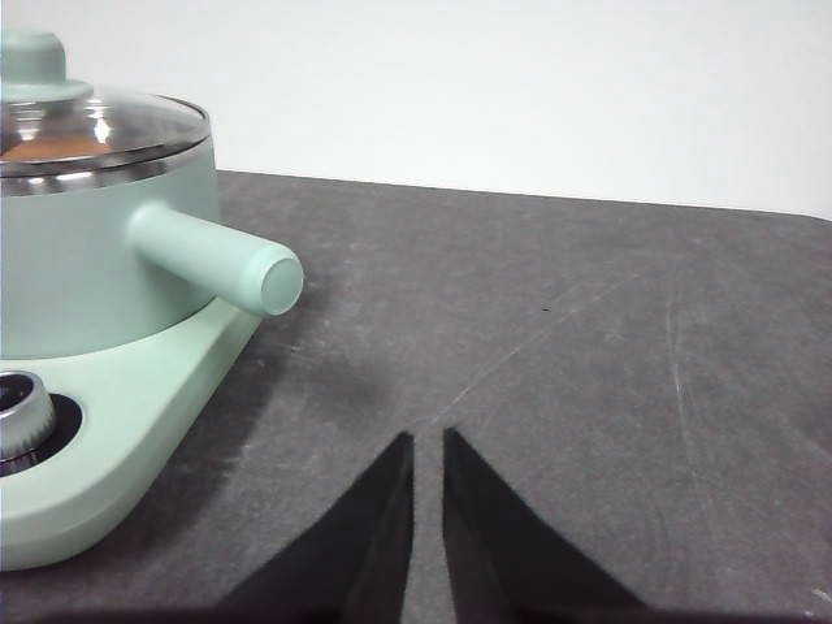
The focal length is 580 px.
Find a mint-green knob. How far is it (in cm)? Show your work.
Position in the image: (33, 61)
Opposite edges: (46, 31), (46, 102)
Span in the image = 102 - 31 = 71 px
True span ≈ 3.4 cm
Depth = focal length * true span / span in the image = 580 * 3.4 / 71 = 27.8 cm
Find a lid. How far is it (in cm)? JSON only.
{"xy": [65, 126], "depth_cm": 27.2}
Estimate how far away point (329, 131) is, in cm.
70.6
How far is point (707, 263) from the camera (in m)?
0.565
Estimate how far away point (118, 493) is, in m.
0.226
